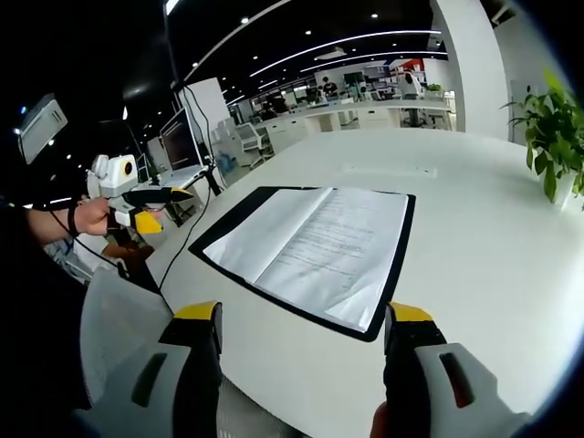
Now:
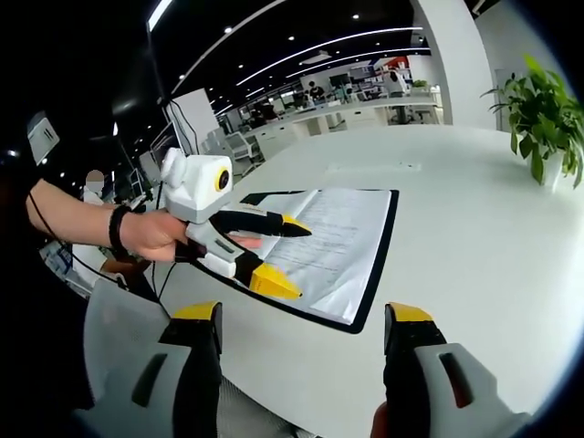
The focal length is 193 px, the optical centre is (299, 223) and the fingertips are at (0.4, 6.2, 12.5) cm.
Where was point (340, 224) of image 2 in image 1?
[357, 226]
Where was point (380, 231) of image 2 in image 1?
[396, 236]
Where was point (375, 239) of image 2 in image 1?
[392, 244]
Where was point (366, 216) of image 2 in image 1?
[383, 220]
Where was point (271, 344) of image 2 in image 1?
[274, 345]
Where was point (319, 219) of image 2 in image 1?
[334, 219]
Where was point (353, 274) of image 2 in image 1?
[369, 280]
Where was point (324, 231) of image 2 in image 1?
[339, 232]
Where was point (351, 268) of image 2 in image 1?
[368, 273]
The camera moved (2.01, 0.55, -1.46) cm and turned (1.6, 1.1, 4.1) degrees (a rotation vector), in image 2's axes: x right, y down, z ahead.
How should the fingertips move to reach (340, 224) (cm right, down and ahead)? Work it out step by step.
Same point in image 1: (357, 226)
Lens distortion: too large to triangulate
Estimated depth ≈ 35.1 cm
Right of the camera = (x − centre x) × depth / focal length = (340 − 299) × 35.1 / 193 = 7.5 cm
Down from the camera = (y − centre y) × depth / focal length = (224 − 223) × 35.1 / 193 = 0.2 cm
From the fingertips = (right, down, depth) − fingertips = (7.5, 0.2, 35.1) − (0.4, 6.2, 12.5) = (7.1, -6.0, 22.6) cm
Would the fingertips close on that exact spot? no
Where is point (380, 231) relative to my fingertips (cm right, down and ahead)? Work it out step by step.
Same point in image 1: (396, 236)
Lens distortion: too large to triangulate
Estimated depth ≈ 30.6 cm
Right of the camera ≈ 13.6 cm
Down from the camera ≈ 1.4 cm
From the fingertips = (right, down, depth) − fingertips = (13.6, 1.4, 30.6) − (0.4, 6.2, 12.5) = (13.2, -4.8, 18.1) cm
Would the fingertips close on that exact spot? no
